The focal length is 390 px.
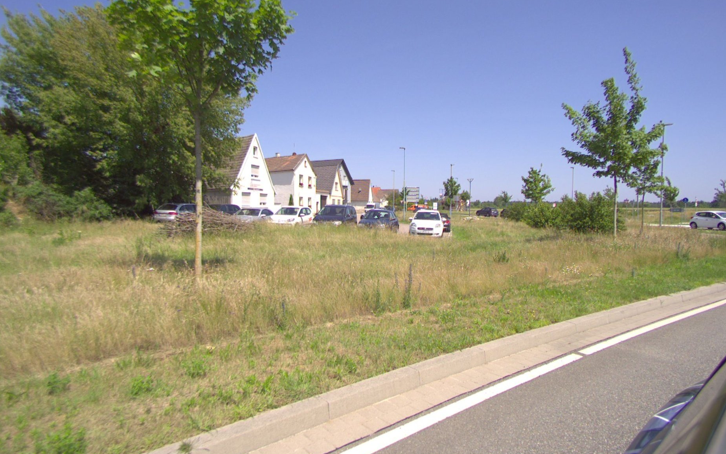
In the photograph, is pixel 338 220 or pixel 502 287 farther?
pixel 338 220

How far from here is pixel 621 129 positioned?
14197 mm

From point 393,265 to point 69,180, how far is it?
21.9 meters

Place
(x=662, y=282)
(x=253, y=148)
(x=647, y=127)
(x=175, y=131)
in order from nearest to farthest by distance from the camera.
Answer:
(x=662, y=282) → (x=647, y=127) → (x=175, y=131) → (x=253, y=148)

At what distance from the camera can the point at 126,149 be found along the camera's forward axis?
69.9 feet

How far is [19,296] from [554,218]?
2780cm

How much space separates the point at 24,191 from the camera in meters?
18.9

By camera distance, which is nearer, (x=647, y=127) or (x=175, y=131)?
(x=647, y=127)

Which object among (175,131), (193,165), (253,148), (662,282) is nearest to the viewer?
(662,282)

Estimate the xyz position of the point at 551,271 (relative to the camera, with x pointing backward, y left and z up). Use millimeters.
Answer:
(-8882, -4226, -967)

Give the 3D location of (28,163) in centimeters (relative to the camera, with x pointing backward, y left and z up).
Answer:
(-2318, 2034, 371)

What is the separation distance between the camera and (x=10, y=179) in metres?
20.2

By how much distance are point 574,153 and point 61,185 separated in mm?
26844

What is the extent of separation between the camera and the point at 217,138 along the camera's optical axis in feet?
95.9

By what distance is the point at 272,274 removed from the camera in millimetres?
6431

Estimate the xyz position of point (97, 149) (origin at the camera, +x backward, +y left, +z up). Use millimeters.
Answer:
(-22951, 15927, 4478)

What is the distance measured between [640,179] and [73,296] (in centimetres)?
3312

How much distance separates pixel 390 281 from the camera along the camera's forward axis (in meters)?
6.88

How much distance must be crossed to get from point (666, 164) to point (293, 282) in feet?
115

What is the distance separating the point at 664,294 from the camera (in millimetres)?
7433

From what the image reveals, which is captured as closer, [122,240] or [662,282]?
[662,282]

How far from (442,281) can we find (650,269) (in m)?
7.03

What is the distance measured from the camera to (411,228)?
19568 mm
